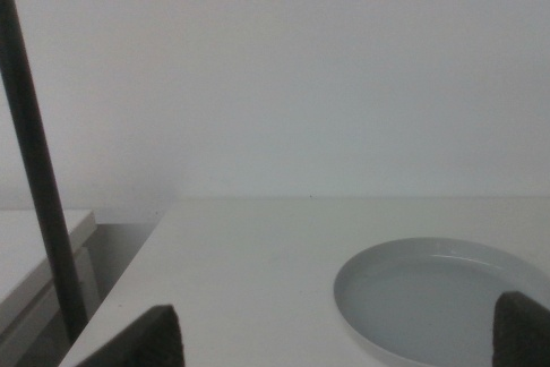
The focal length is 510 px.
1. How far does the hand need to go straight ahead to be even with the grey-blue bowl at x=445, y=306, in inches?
10.2 in.
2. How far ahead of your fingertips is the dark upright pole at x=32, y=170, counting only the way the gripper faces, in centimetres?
27.5 cm more.
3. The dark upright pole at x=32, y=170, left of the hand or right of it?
Left.
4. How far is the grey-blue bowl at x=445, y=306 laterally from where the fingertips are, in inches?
Around 3.7 in to the right.
